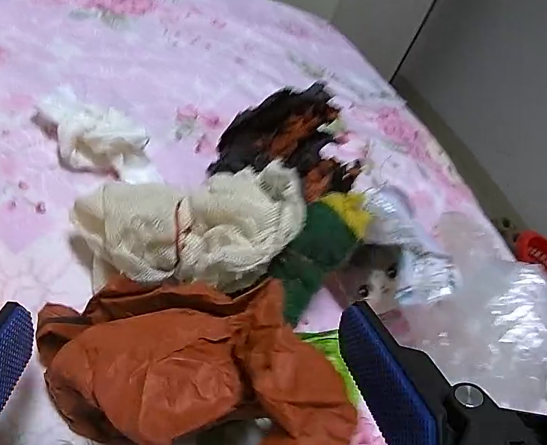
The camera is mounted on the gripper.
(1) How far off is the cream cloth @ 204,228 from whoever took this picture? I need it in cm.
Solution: Close to 15.5 cm.
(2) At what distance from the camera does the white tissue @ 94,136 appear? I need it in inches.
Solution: 7.5 in from the camera.
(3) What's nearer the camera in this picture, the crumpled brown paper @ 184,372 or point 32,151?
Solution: the crumpled brown paper @ 184,372
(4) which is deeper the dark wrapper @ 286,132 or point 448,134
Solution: Point 448,134 is the farther one.
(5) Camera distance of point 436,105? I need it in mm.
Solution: Roughly 2296 mm from the viewpoint.
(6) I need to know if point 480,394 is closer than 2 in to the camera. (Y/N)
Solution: N.
